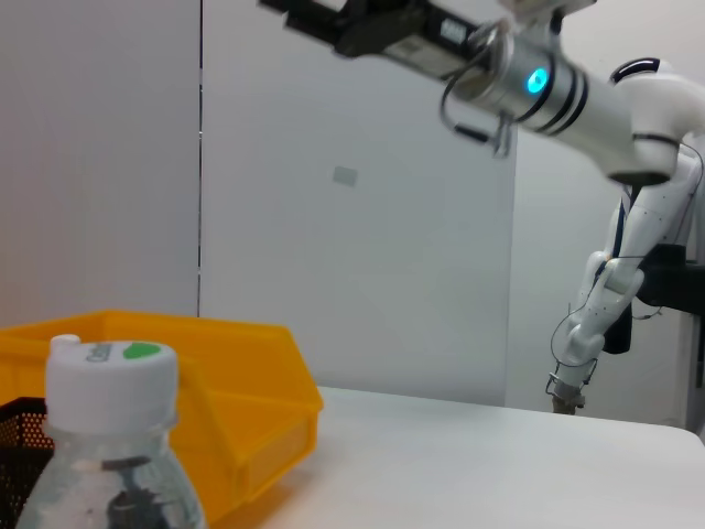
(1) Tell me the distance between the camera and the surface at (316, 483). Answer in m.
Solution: 0.546 m
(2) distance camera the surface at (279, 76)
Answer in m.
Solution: 0.835 m
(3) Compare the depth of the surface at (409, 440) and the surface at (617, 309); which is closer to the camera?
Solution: the surface at (409, 440)
